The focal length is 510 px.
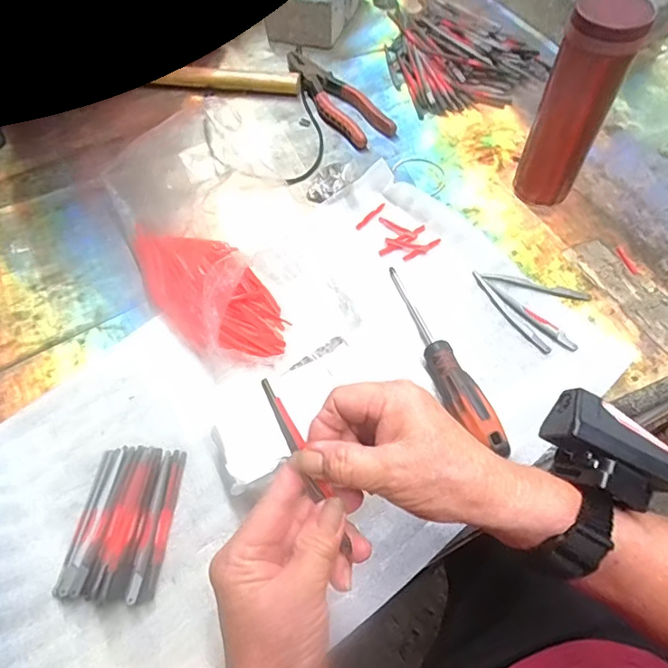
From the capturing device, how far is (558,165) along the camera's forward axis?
1.647 ft

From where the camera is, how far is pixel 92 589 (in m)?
0.34

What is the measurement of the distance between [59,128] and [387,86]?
1.373 ft

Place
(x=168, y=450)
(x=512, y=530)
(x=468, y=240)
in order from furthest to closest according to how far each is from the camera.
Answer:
(x=468, y=240) → (x=168, y=450) → (x=512, y=530)

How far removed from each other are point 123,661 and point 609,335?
451 millimetres

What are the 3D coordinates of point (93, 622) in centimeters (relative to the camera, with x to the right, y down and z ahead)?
(-16.3, 19.5, 34.4)

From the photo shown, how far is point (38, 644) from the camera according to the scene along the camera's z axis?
326 mm

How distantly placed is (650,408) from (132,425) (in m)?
0.42

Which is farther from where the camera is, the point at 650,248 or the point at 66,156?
the point at 66,156

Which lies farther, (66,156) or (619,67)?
(66,156)

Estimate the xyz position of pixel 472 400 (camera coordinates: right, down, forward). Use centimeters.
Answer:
(10.7, 5.1, 39.1)

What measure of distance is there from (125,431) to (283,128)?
0.40m

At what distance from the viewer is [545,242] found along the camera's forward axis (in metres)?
0.51

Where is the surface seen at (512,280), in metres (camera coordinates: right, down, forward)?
(0.169, -0.051, 0.480)

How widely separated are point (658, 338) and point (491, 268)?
0.16 metres

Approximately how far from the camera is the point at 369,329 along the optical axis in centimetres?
45.8

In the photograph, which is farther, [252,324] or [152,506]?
[252,324]

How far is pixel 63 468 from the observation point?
40.3cm

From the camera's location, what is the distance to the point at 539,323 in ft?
1.50

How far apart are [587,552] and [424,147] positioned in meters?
0.47

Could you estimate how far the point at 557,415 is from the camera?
267mm

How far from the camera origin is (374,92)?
666 millimetres

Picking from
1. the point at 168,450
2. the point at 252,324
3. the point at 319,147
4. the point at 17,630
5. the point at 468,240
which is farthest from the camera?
the point at 319,147
